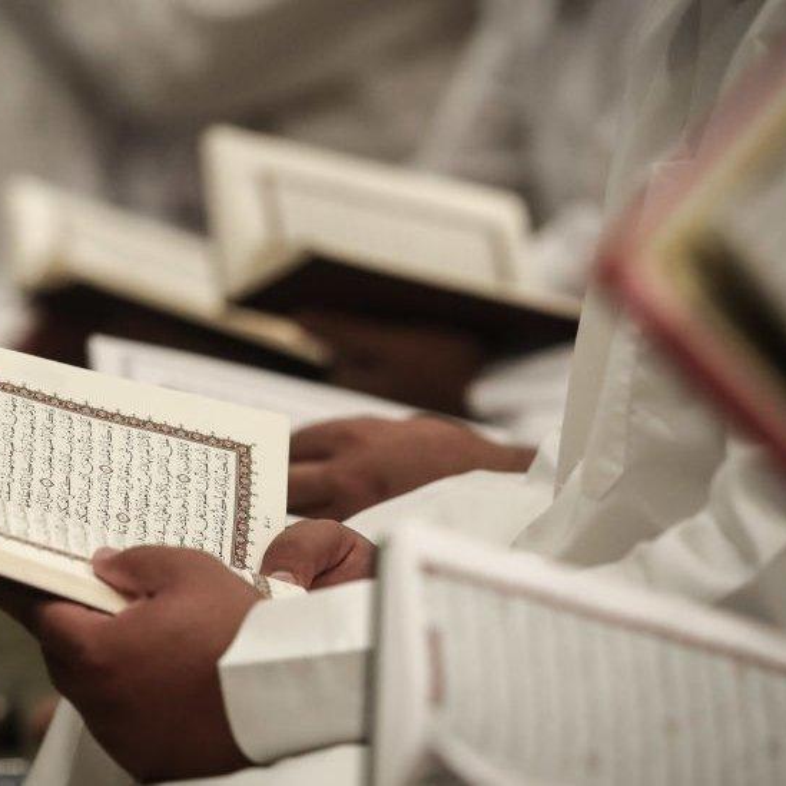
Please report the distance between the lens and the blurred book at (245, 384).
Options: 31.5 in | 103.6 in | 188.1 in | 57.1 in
57.1 in

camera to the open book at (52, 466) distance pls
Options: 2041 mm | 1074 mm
1074 mm

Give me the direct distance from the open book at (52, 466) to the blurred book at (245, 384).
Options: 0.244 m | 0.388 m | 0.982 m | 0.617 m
0.388 m

